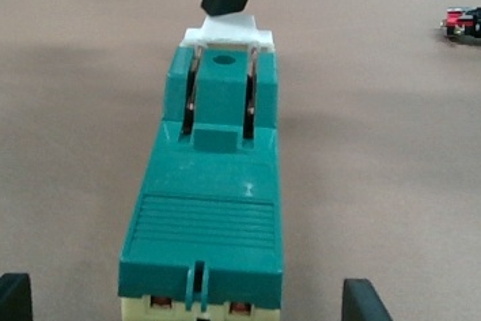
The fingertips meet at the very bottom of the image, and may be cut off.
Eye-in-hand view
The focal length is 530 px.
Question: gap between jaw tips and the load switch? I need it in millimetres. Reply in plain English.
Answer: From the end effector fingertips to the load switch it is 36 mm.

